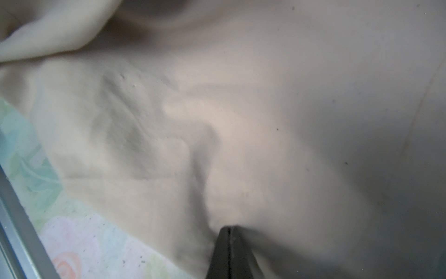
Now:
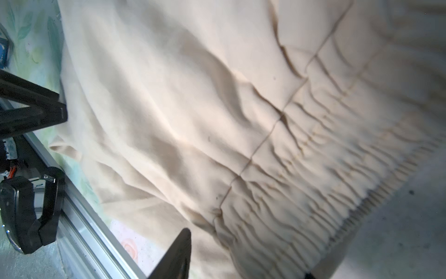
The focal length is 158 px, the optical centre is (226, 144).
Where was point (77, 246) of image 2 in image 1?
out of view
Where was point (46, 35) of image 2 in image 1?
out of view
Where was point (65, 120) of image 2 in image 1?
moved
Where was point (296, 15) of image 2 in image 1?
out of view
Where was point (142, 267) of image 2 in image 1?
out of view
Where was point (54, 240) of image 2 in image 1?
out of view
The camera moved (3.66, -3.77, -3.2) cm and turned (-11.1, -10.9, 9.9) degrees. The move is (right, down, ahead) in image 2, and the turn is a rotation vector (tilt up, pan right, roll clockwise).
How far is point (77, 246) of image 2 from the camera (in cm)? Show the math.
Match in image 1: out of view, so can't triangulate
Depth by eye ≈ 22.5 cm
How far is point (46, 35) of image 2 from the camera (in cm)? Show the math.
Match in image 1: out of view, so can't triangulate
Depth by eye ≈ 20.4 cm
